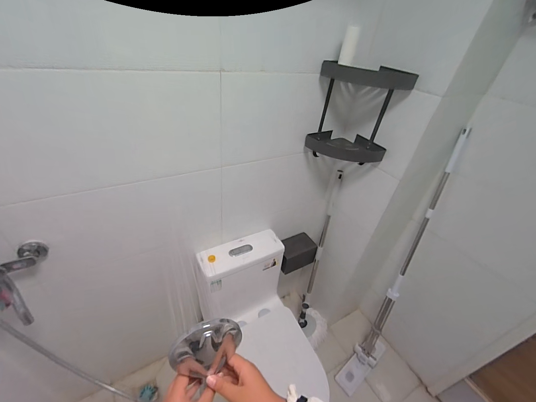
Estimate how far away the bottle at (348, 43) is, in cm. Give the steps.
Edge pixels: (354, 25), (344, 65)
True size ≈ 13.0 cm
Size in the image = √((354 - 344)² + (65 - 25)²) = 41 px
Focal length ≈ 250 px
Distance from the camera = focal length · true size / size in the image = 250 · 13.0 / 41 = 79.3 cm
